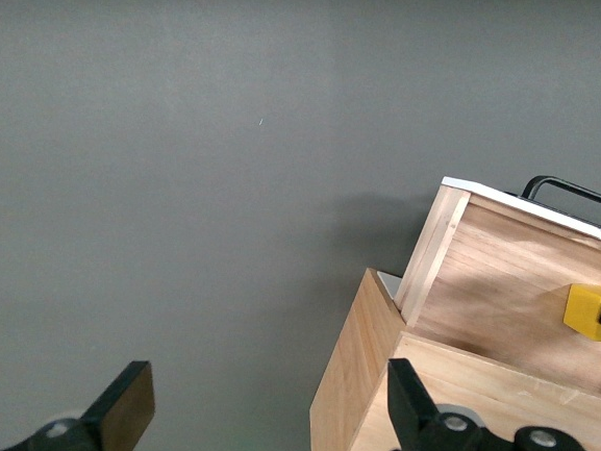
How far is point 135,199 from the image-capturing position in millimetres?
567

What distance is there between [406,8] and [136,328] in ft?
1.928

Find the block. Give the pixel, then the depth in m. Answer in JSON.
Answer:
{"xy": [591, 309], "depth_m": 0.423}

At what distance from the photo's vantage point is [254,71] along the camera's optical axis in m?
0.528

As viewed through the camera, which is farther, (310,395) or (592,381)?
(310,395)

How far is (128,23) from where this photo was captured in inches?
20.26

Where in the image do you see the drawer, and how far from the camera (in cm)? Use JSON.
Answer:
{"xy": [503, 281], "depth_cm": 45.7}

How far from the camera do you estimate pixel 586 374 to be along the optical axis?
1.572ft

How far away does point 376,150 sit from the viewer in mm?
552

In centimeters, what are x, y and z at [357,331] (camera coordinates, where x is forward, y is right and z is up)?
(52.8, 7.5, -14.0)

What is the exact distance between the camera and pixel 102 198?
22.31 inches

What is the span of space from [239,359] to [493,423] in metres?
0.366

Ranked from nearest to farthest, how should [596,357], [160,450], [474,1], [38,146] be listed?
[596,357], [474,1], [38,146], [160,450]

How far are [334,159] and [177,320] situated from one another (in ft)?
1.101

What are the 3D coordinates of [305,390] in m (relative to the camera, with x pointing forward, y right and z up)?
(0.638, 0.008, -0.263)

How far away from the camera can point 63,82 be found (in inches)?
20.91

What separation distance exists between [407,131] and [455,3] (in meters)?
0.165

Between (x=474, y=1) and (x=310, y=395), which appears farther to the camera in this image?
(x=310, y=395)

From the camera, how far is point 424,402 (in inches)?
4.61
